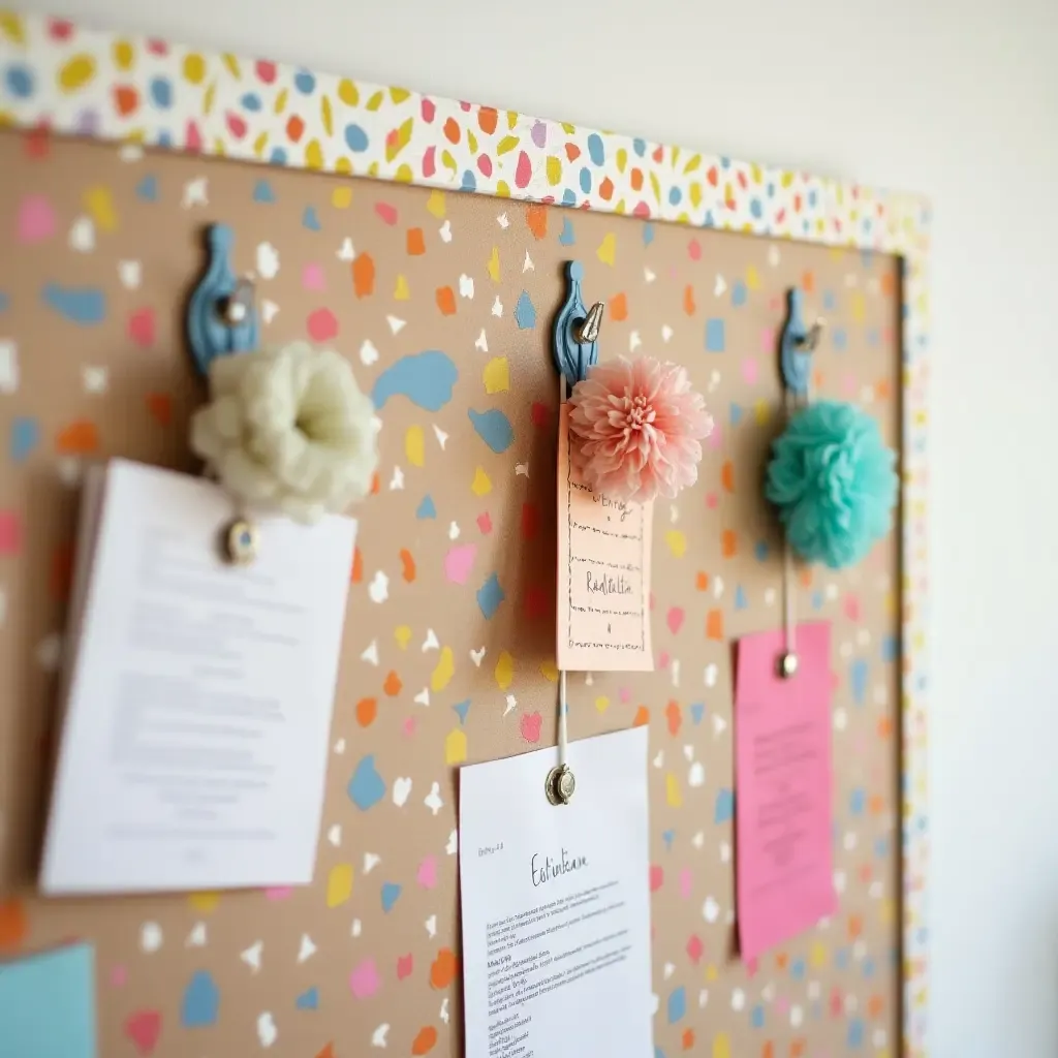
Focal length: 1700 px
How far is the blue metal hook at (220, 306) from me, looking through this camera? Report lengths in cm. 61.9 centimetres.
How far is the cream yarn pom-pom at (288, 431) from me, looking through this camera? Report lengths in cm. 59.2 centimetres.
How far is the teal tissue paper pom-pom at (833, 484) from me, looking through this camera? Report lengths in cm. 79.3 centimetres.
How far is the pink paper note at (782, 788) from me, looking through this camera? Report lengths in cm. 84.1 centimetres.
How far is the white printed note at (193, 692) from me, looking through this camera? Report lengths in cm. 60.7 centimetres.
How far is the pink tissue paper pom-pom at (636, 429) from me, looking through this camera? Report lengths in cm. 69.3 centimetres.
